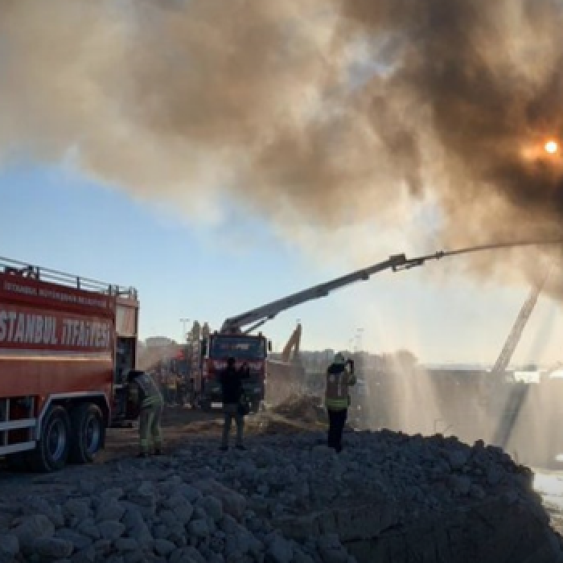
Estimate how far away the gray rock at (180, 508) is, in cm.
826.6
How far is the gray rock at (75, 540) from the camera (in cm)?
709.4
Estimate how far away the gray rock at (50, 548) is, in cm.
673.0
